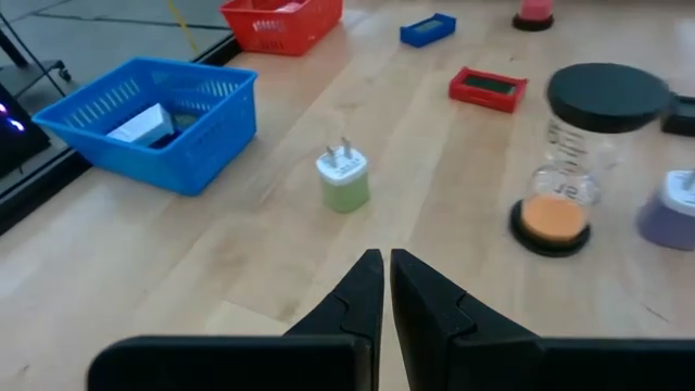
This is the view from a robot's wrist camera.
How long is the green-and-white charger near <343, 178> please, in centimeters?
4.6 cm
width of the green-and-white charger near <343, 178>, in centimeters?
3.1 cm
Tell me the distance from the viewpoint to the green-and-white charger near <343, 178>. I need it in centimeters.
22.8 cm
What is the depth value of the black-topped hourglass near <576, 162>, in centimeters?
16.9 cm
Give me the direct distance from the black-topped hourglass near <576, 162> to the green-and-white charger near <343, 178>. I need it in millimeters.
128 mm
